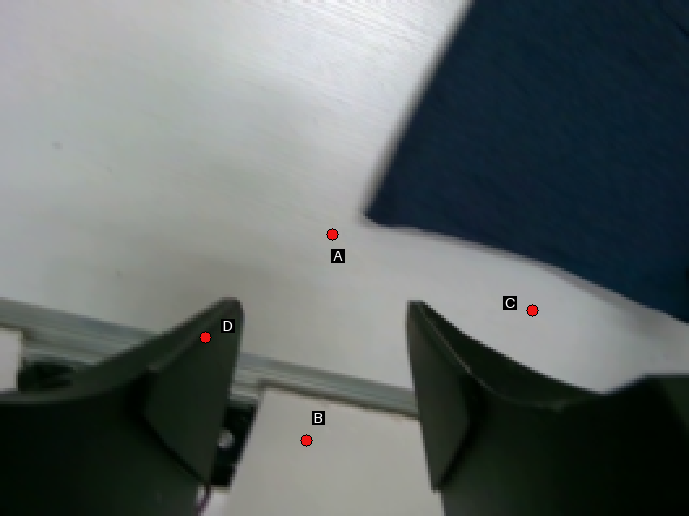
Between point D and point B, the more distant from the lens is point B.
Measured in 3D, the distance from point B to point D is 0.34 metres.
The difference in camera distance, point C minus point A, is 0.05 metres.
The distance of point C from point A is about 0.21 metres.
